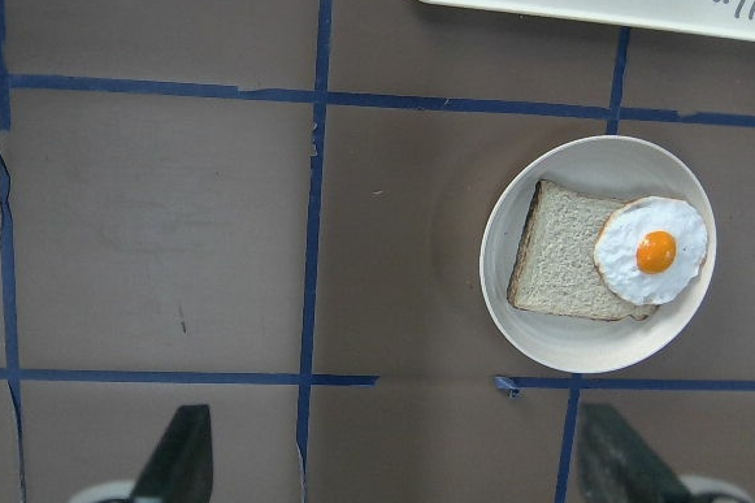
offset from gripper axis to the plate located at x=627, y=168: 8.5 inches to the right; 1.9 inches up
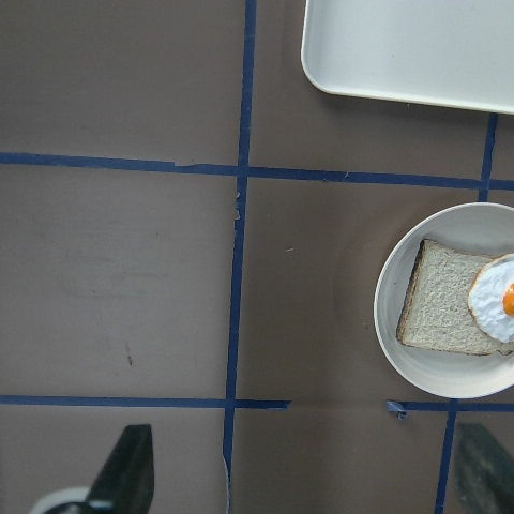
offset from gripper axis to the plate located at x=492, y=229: 8.4 inches to the right; 1.9 inches up
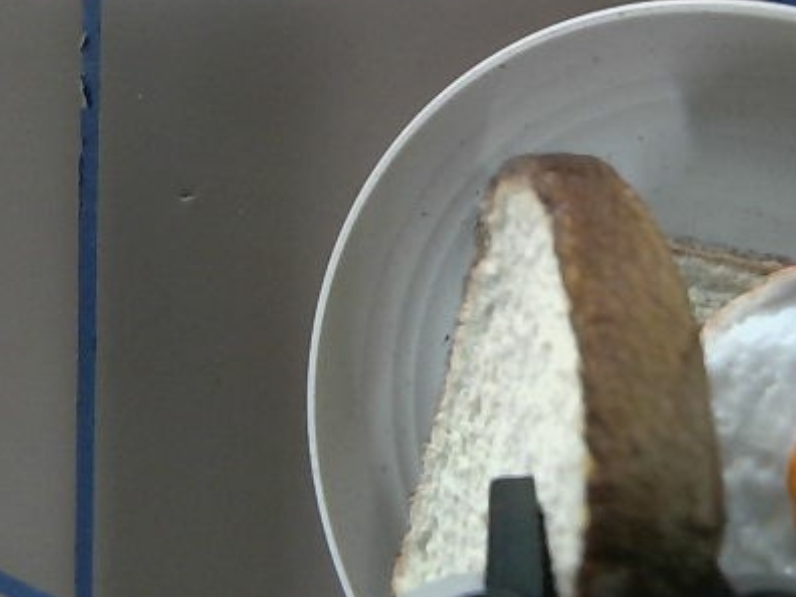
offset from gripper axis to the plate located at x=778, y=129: 1.8 inches to the right; 2.7 inches up
